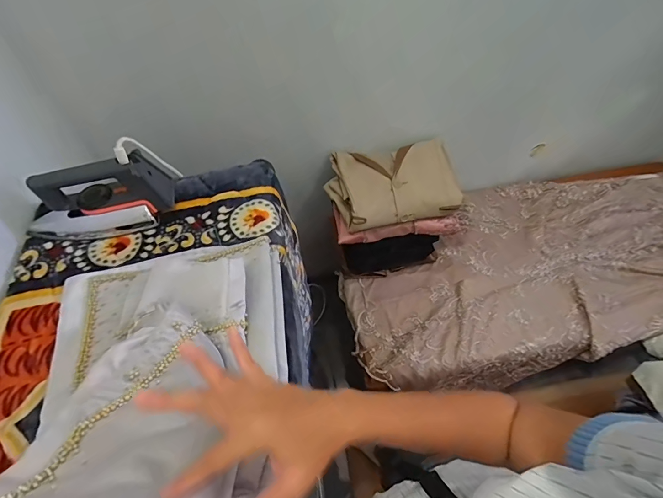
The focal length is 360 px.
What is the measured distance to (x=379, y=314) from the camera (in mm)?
938

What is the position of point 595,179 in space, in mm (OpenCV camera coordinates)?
(866, -230, 1161)

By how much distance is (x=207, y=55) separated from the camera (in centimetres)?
87.3

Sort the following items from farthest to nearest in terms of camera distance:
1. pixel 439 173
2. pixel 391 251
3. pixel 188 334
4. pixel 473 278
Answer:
pixel 391 251, pixel 473 278, pixel 439 173, pixel 188 334

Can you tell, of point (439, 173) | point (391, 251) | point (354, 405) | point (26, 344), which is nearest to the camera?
point (354, 405)

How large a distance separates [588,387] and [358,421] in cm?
128.0

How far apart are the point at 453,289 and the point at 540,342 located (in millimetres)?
242

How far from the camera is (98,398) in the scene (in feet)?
1.129

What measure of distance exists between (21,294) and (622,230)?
4.609ft

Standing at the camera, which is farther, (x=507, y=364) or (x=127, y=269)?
(x=507, y=364)

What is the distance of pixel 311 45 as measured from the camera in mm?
765

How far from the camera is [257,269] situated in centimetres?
48.7

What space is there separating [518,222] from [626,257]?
294 mm

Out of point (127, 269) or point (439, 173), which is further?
point (439, 173)

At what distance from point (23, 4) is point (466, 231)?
4.082ft

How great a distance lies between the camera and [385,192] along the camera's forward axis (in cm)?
85.7

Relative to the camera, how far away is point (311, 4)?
717mm

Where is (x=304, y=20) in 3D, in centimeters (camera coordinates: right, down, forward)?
(-5.8, -48.0, 74.3)

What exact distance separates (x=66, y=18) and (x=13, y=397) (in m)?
0.862

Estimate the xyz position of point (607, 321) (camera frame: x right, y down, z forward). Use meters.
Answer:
(0.706, 0.185, 0.910)

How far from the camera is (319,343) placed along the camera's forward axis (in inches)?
55.31

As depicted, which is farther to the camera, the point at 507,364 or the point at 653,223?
the point at 653,223

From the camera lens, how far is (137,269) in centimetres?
50.7
